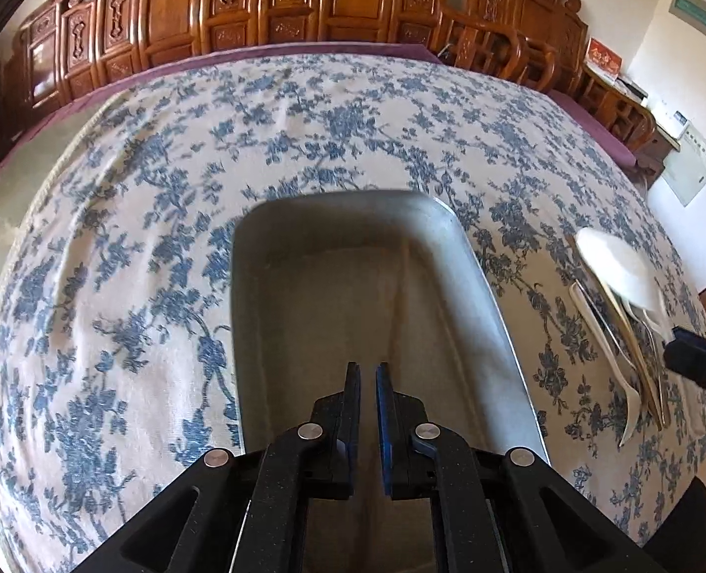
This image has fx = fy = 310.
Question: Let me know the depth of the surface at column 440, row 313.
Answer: about 19.1 centimeters

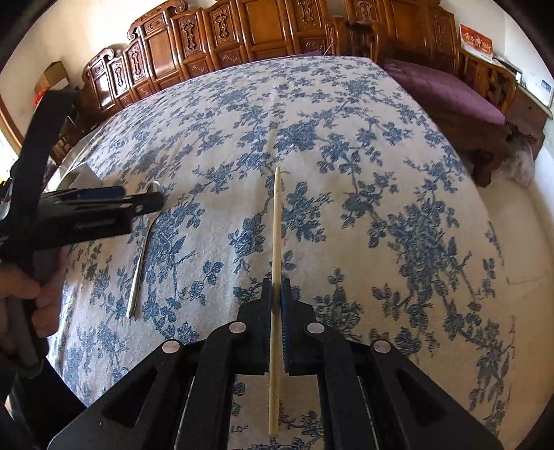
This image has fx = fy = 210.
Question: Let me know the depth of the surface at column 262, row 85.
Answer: about 34.7 centimeters

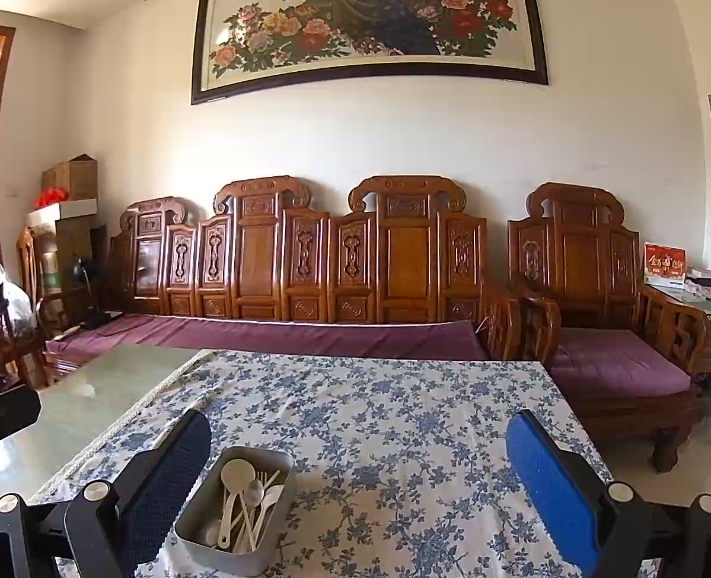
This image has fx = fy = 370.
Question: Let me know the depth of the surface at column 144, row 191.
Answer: about 186.6 centimeters

